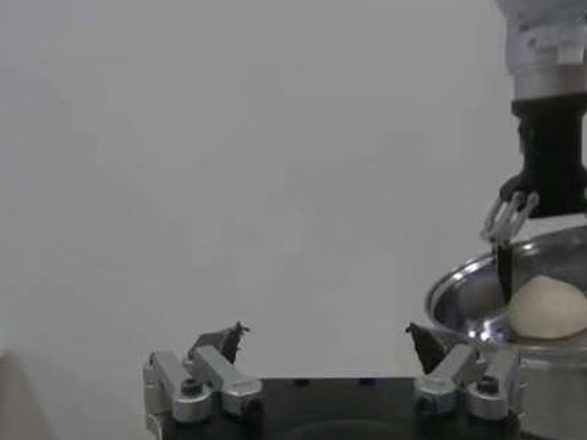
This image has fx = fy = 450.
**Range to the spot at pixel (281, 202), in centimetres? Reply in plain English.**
In this image, the depth of the spot at pixel (281, 202) is roughly 68.6 centimetres.

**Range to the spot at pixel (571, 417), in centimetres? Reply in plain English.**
In this image, the depth of the spot at pixel (571, 417) is roughly 27.6 centimetres.

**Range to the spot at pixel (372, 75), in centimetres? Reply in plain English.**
In this image, the depth of the spot at pixel (372, 75) is roughly 66.0 centimetres.

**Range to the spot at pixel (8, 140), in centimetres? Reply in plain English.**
In this image, the depth of the spot at pixel (8, 140) is roughly 67.1 centimetres.

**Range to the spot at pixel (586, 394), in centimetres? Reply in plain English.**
In this image, the depth of the spot at pixel (586, 394) is roughly 26.4 centimetres.

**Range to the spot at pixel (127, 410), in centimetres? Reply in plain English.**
In this image, the depth of the spot at pixel (127, 410) is roughly 73.3 centimetres.

